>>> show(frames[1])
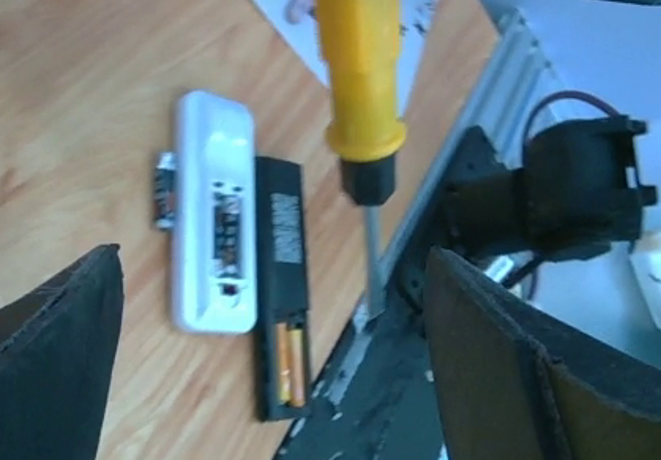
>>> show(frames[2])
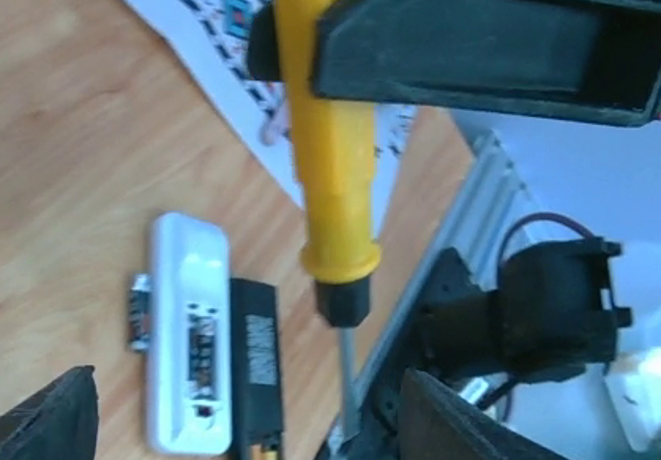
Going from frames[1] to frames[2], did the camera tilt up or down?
up
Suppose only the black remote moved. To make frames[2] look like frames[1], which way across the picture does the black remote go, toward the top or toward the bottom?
toward the top
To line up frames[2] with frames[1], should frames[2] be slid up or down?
up
